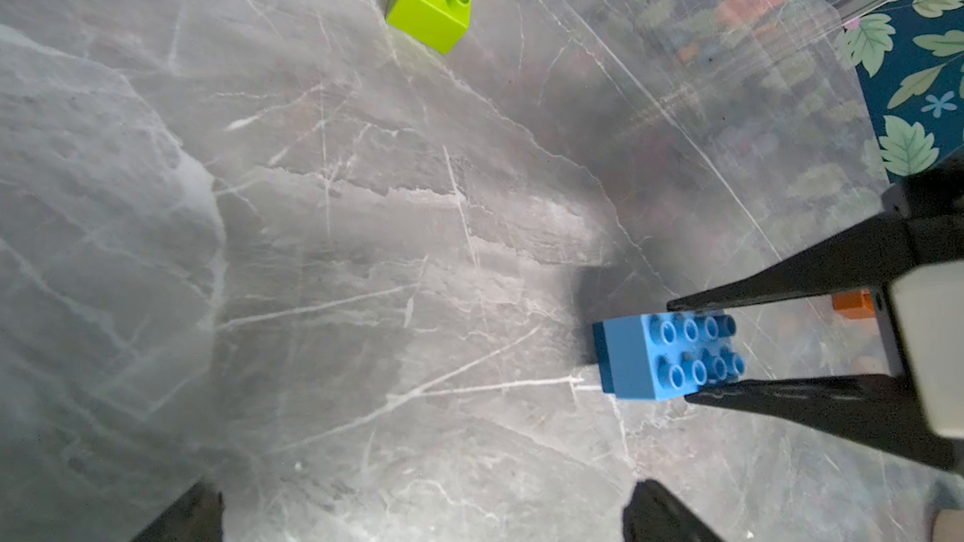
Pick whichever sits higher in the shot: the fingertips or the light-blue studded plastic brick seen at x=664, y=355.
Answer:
The light-blue studded plastic brick seen at x=664, y=355
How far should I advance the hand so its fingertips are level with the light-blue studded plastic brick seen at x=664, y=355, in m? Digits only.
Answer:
0.087
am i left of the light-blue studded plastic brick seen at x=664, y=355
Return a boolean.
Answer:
True
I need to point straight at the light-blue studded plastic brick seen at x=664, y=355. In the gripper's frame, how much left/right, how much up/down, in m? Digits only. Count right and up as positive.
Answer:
0.098, -0.034
